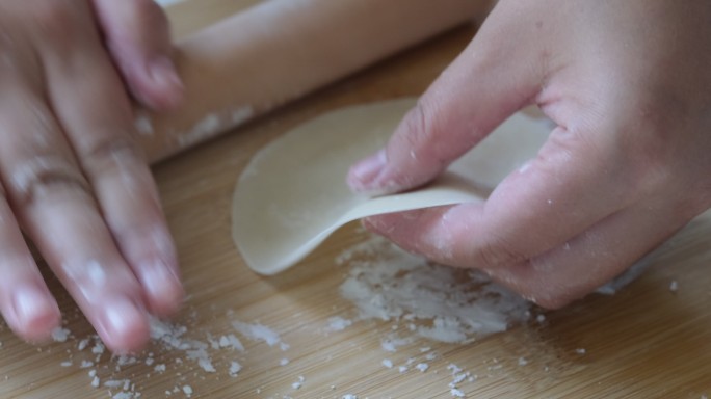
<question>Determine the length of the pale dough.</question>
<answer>roughly 8.3 cm</answer>
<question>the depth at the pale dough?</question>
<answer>roughly 33.4 cm</answer>
